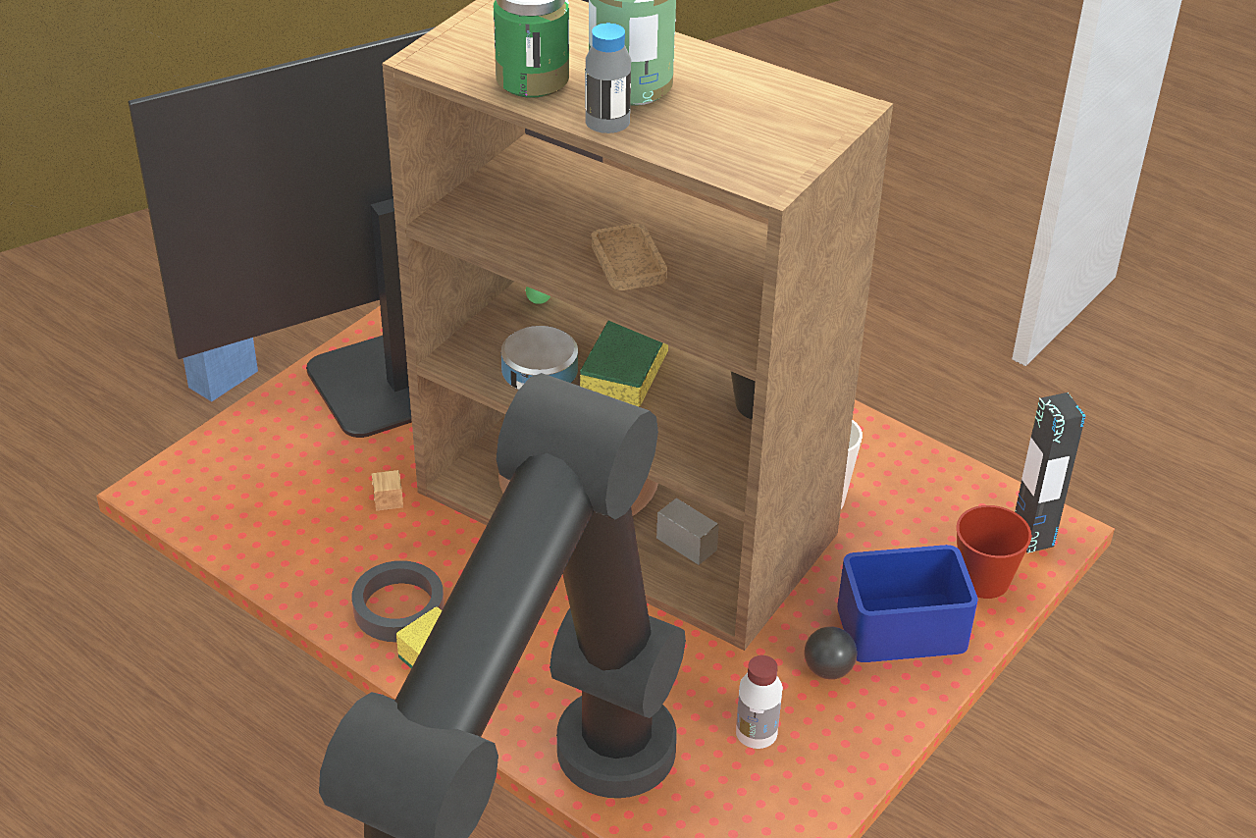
The real-world distance between point (416, 470) and the bottle @ (758, 704) is approximately 0.5 m.
Between the block @ (387, 490) and the bottle @ (758, 704), the object deeper in the scene is the block.
The distance of point (234, 50) from the block @ (387, 490) is about 2.1 m.
Measured from the camera, the cup @ (992, 547) is 2.1 m away.
The camera is separated from point (865, 198) by 1.8 m.
Along the camera's viewing axis, point (812, 65) is 4.6 m out.
From the viewpoint of this photo, point (416, 470) is 2.2 m away.
Along the camera's viewing axis, the tray @ (628, 256) is 1.9 m out.
